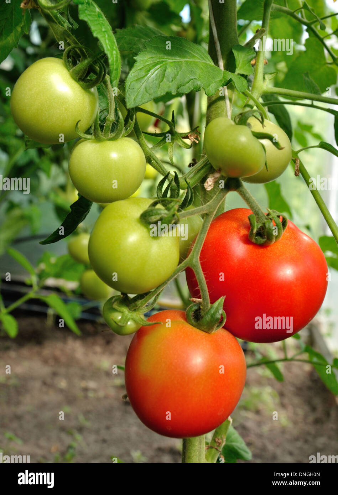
<question>how wide would u say the tomato calyx at 84,66 is
Answer in a sentence.</question>
<answer>My estimate is 0.026 meters.</answer>
<question>Depth of the ripe red tomato at 261,278 from the viewer? Answer in a sentence.</question>
<answer>The ripe red tomato at 261,278 sits about 0.399 meters away.</answer>
<question>To pick up the green tomato at 130,249, how wide is it across? Tell me briefly.</question>
<answer>Approximately 0.050 meters.</answer>
<question>What is the depth value of the green tomato at 130,249? Tell me briefly.</question>
<answer>Somewhere near 0.351 meters.</answer>
<question>gripper aperture needed for the ripe red tomato at 261,278? Tell me briefly.</question>
<answer>Somewhere near 0.081 meters.</answer>
